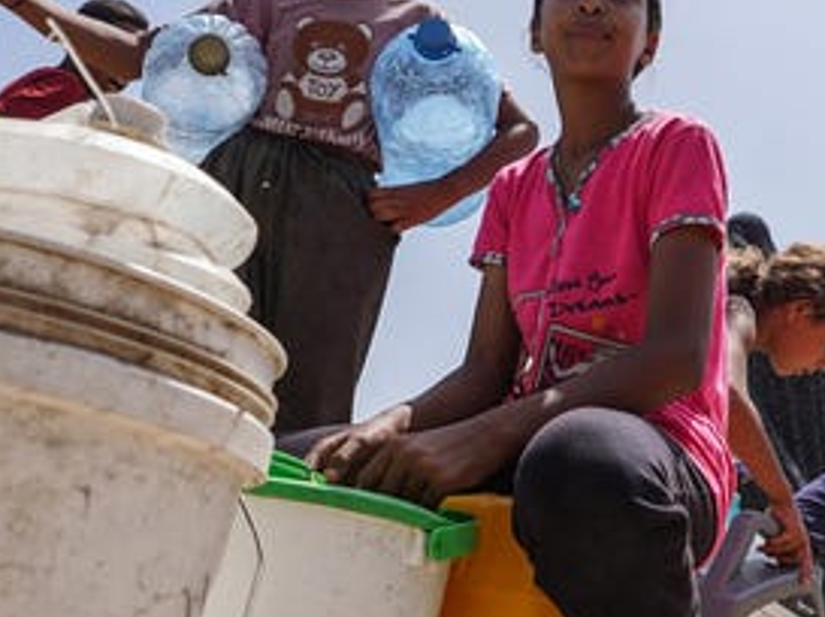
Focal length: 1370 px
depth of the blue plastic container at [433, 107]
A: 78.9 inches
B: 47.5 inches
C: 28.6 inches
A
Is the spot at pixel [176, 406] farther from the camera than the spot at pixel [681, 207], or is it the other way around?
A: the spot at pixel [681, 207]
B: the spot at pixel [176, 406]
A
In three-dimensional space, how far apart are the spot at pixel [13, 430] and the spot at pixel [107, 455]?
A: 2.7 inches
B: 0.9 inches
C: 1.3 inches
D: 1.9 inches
D
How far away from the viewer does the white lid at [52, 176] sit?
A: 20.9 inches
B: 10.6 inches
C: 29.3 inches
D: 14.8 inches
C
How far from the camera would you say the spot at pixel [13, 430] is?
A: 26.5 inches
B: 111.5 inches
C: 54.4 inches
A
